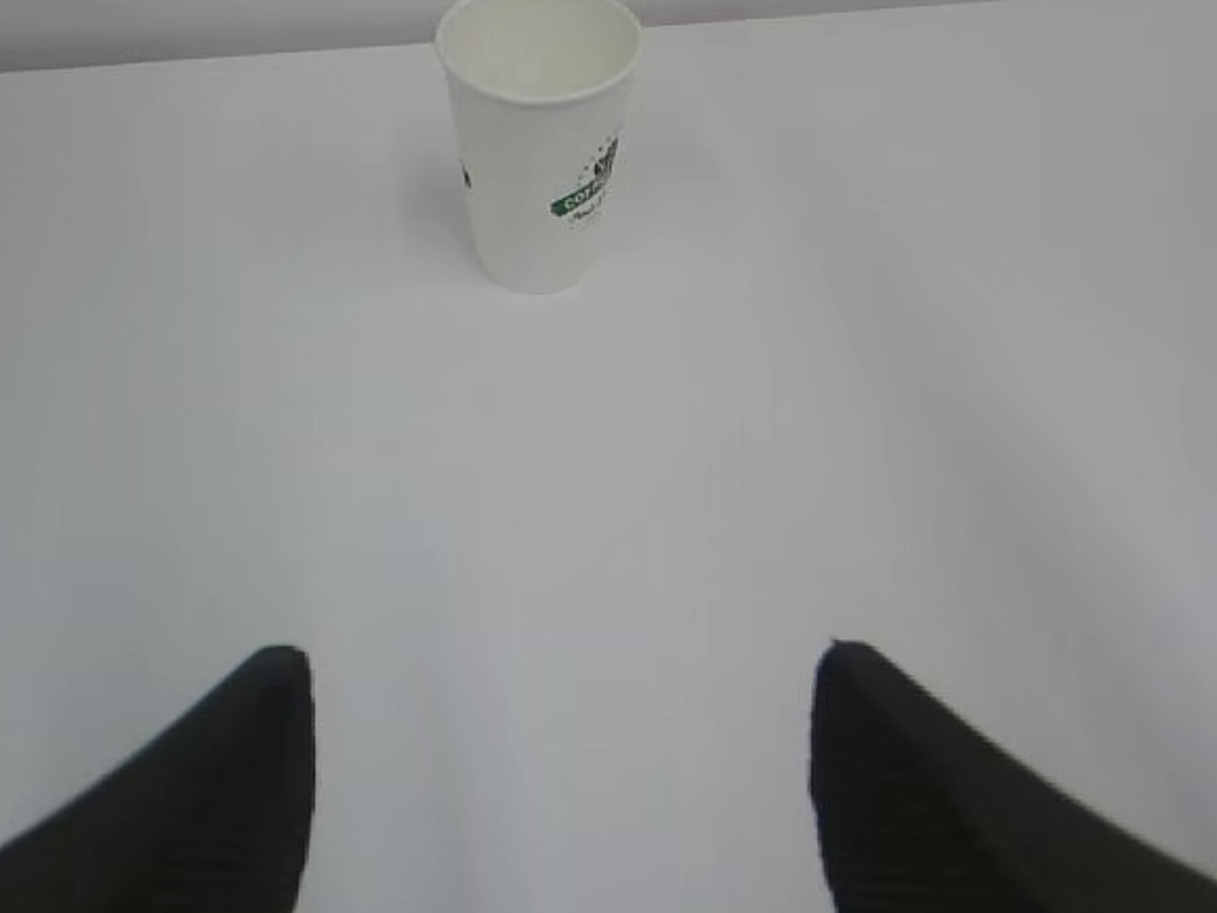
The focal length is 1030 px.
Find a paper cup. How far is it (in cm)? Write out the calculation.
Position in the image: (537, 53)
Endpoints: (454, 118), (615, 153)
Span in pixels = √((615 - 454)² + (153 - 118)²) = 165 px
True span ≈ 7.1 cm
Depth = focal length · true span / span in pixels = 1030 · 7.1 / 165 = 44.3 cm
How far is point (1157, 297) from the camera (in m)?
0.512
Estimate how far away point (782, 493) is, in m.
0.434
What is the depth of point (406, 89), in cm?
60.1
